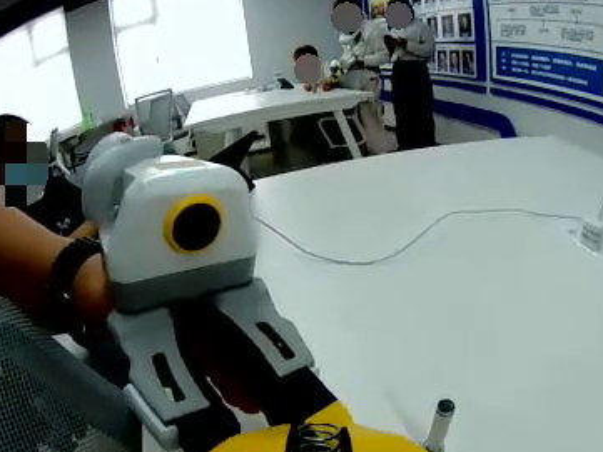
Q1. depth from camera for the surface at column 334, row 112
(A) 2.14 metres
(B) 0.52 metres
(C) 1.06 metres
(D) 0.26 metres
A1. (A)

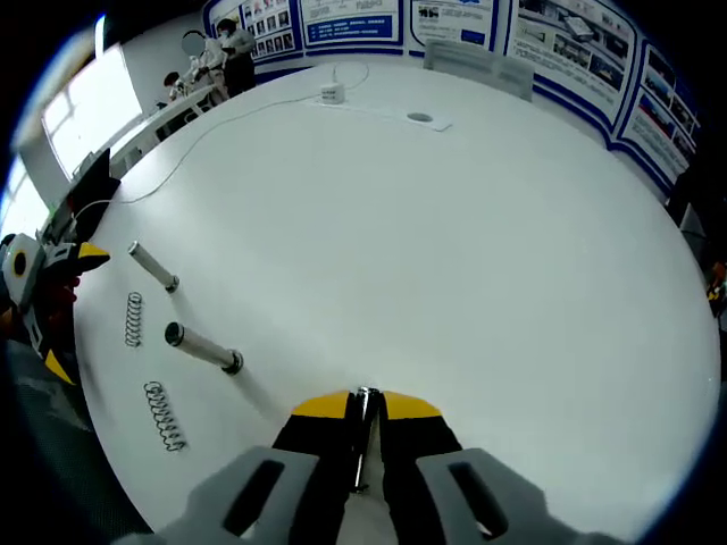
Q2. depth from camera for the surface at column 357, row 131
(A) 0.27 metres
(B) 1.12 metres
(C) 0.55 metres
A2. (A)

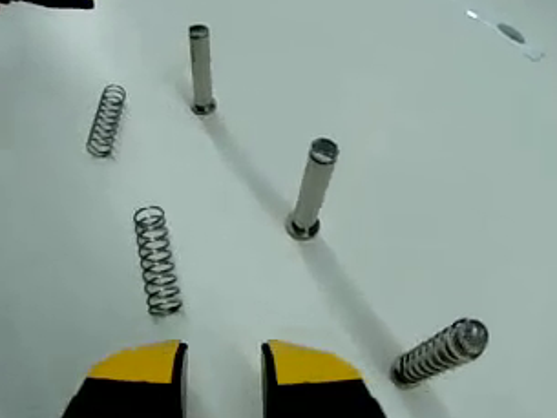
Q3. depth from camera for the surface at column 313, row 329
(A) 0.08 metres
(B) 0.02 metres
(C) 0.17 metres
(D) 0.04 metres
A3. (C)

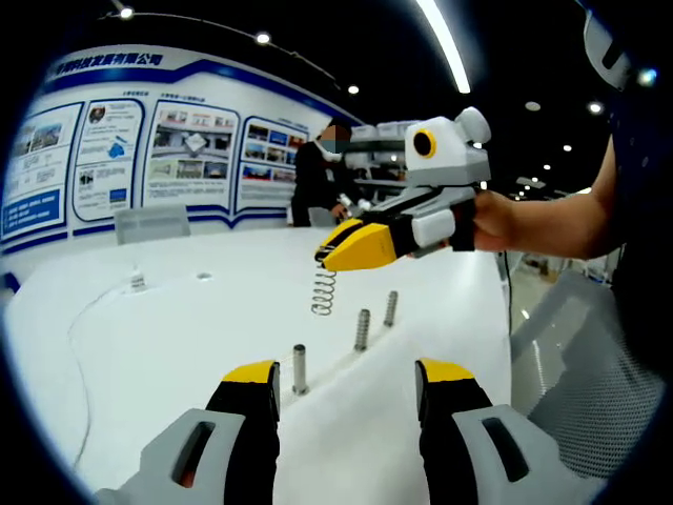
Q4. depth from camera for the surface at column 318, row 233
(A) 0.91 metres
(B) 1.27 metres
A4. (B)

